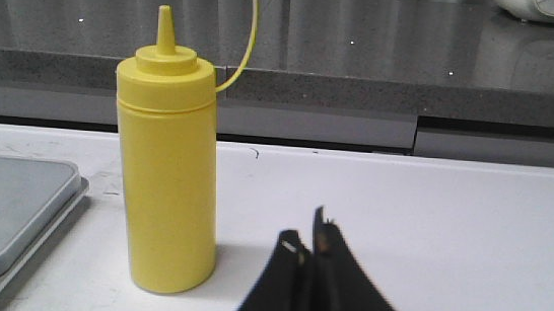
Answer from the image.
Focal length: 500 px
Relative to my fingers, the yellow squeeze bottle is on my left.
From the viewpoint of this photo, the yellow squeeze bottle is 0.30 m away.
